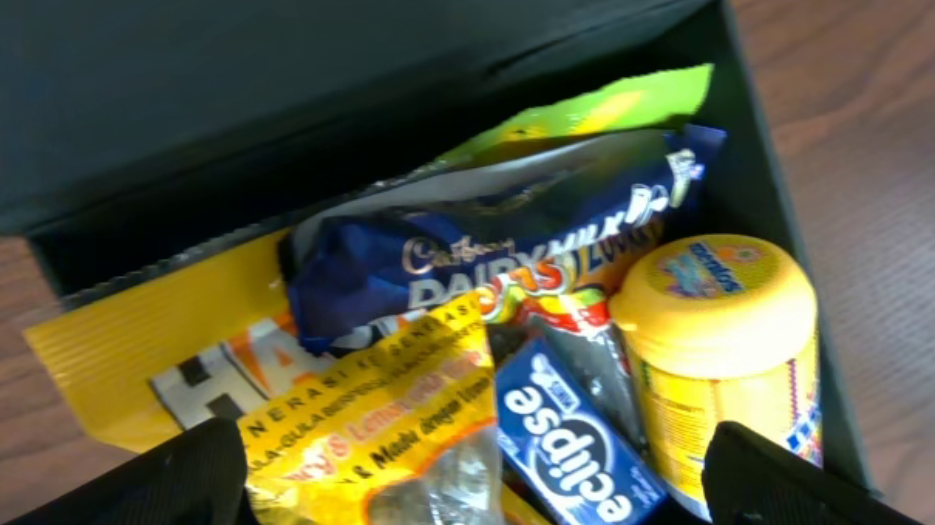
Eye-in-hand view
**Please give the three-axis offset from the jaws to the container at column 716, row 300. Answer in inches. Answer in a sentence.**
Relative to the gripper's fingertips, the container at column 716, row 300 is positioned 2.8 inches to the right, 0.1 inches up and 2.1 inches forward.

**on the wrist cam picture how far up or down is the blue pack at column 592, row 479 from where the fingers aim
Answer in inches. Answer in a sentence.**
In the tool frame, the up-or-down offset from the tool line to the blue pack at column 592, row 479 is 2.7 inches down.

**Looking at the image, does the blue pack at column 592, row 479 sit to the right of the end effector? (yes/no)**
yes

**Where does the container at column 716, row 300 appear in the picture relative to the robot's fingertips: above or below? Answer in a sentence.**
The container at column 716, row 300 appears above the robot's fingertips in the picture.

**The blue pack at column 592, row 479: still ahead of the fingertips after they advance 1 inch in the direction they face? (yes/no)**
yes

